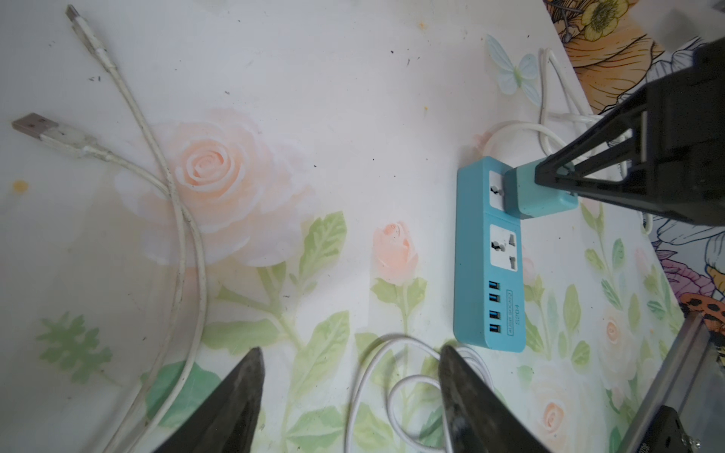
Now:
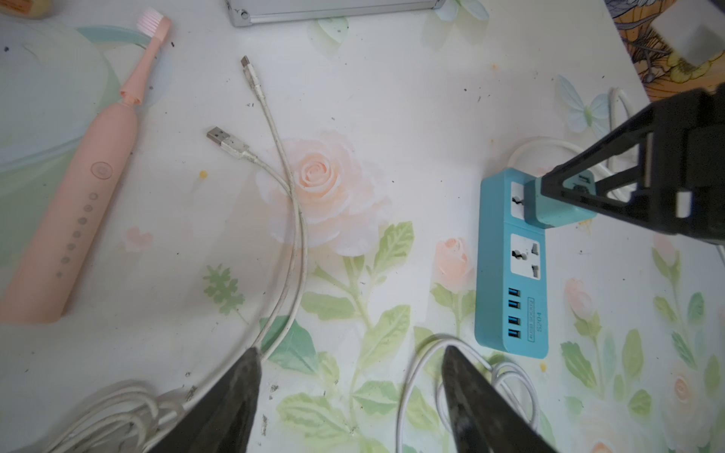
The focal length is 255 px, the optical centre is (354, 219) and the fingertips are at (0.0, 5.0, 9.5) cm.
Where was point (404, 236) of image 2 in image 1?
[335, 229]
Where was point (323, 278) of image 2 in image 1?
[232, 301]
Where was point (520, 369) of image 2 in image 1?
[474, 352]
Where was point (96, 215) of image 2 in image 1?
out of view
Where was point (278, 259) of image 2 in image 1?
[161, 289]
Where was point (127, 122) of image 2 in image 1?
out of view
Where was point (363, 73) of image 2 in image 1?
[264, 33]
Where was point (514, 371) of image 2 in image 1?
[469, 356]
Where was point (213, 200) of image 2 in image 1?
[42, 221]
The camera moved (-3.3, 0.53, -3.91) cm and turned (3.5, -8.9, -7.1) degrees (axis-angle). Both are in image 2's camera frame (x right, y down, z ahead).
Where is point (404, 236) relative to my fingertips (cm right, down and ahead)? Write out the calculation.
Same point in image 1: (335, 229)
Lens distortion: small
Corrected for the turn = (335, 229) rotated by (-3.5, 8.9, 7.1) degrees = (373, 245)
Parallax in x = 373 - 404 = -31 px
Pixels from centre = 373 - 354 = 19 px
Depth = (focal length × move right - pixels from centre × move ahead) / parallax = (255 × (-3.3) - 19 × (-3.91)) / (-31) = (-841.5 - (-74.29)) / (-31) = -767.21 / (-31) = 24.7 cm
Right of the camera ≈ 4.9 cm
Down from the camera ≈ 1.5 cm
From the fingertips = (right, down, depth) - fingertips = (4.9, 1.5, 24.7) - (0.0, 5.0, 9.5) = (4.9, -3.5, 15.2) cm
Would closing now pinch that exact spot? no
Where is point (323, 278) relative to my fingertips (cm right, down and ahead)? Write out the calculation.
Same point in image 1: (232, 301)
Lens distortion: small
Corrected for the turn = (232, 301) rotated by (-3.5, 8.9, 7.1) degrees = (266, 300)
Parallax in x = 266 - 323 = -57 px
Pixels from centre = 266 - 354 = -88 px
Depth = (focal length × move right - pixels from centre × move ahead) / parallax = (255 × (-3.3) - (-88) × (-3.91)) / (-57) = (-841.5 - 344.08) / (-57) = -1185.58 / (-57) = 20.8 cm
Right of the camera ≈ -2.6 cm
Down from the camera ≈ 4.5 cm
From the fingertips = (right, down, depth) - fingertips = (-2.6, 4.5, 20.8) - (0.0, 5.0, 9.5) = (-2.6, -0.5, 11.3) cm
Would closing now pinch that exact spot? no
